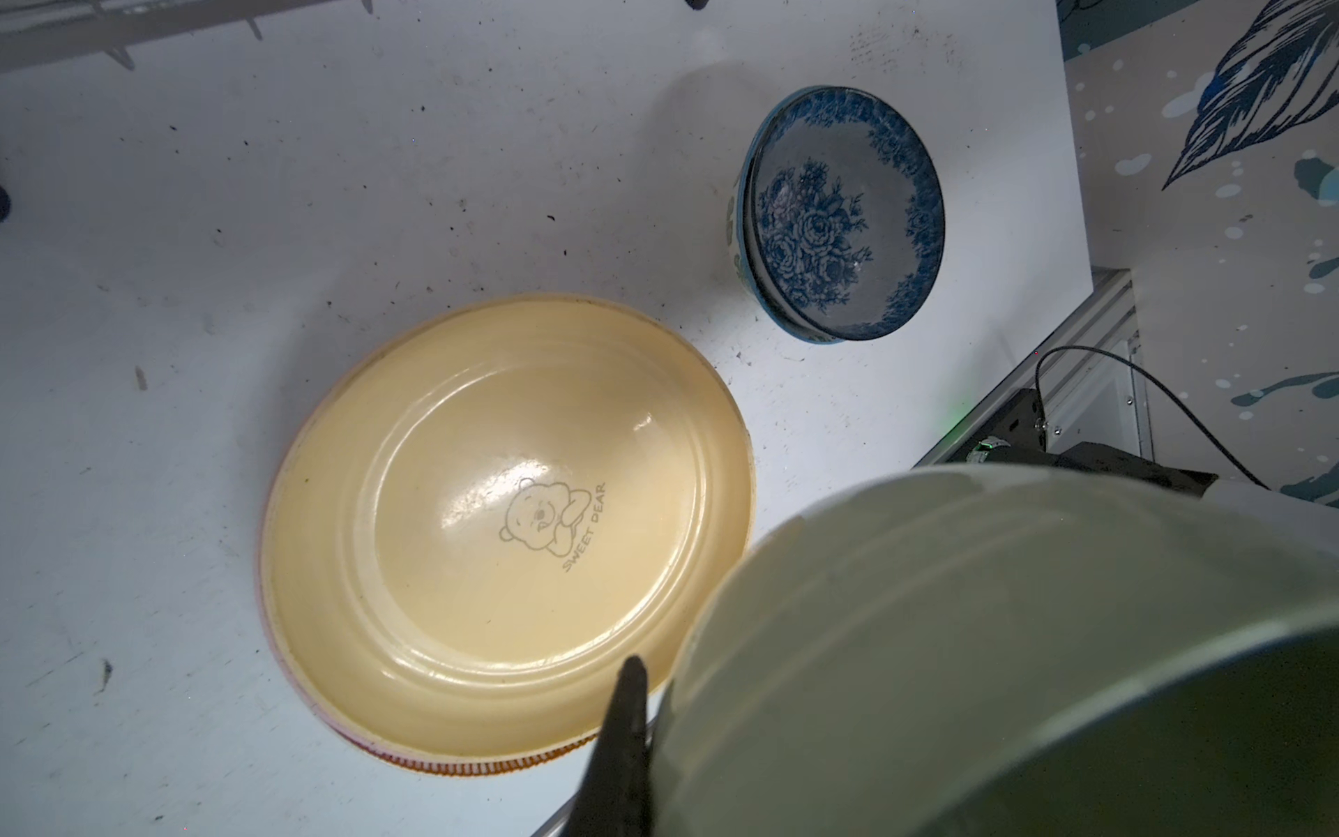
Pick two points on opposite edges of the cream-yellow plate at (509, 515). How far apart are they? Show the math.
True span ≈ 19.5 cm
Edge pixels: (364, 746), (633, 311)
Apparent span = sqrt((633 - 364)^2 + (746 - 311)^2) = 511 px
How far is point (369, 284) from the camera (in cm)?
20.8
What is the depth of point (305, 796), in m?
0.218
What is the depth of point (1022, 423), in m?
0.439
